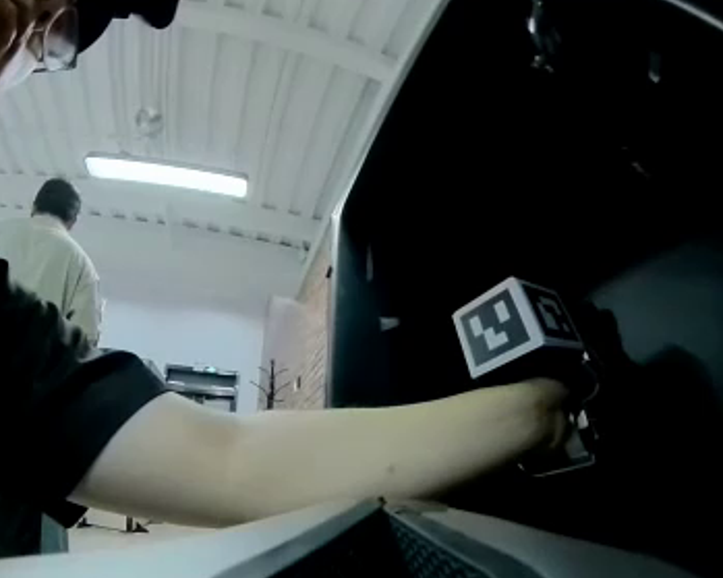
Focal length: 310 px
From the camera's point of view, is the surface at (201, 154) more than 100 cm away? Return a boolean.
True
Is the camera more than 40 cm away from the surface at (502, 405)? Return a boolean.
False
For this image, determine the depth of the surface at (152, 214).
268 cm.
